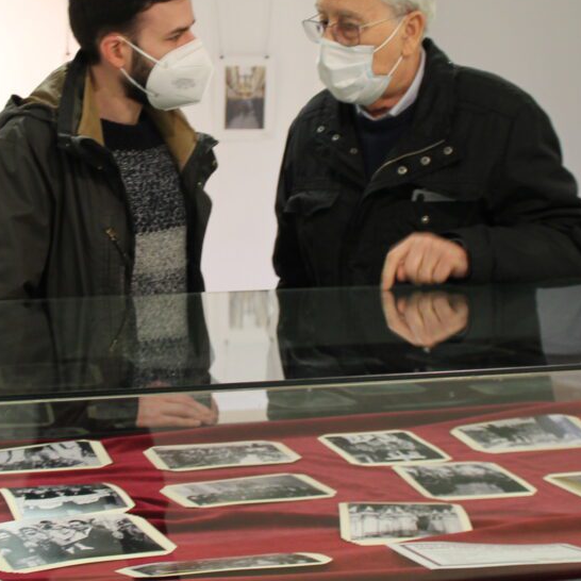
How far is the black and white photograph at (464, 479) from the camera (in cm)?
126.5
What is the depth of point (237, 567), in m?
1.09
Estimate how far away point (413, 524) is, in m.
1.17
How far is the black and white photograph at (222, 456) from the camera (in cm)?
126.2
